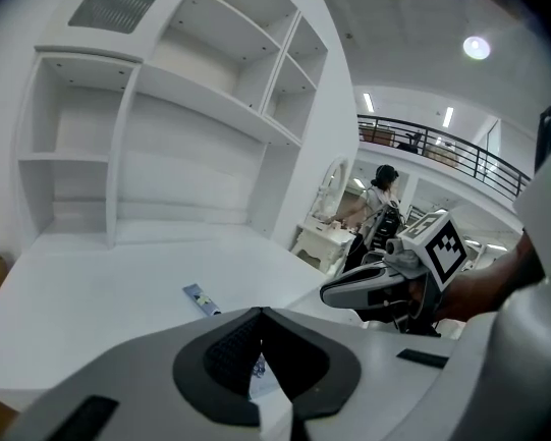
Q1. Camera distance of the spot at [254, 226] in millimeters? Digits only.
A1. 920

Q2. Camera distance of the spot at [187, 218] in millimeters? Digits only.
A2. 673

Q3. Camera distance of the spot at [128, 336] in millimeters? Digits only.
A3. 142

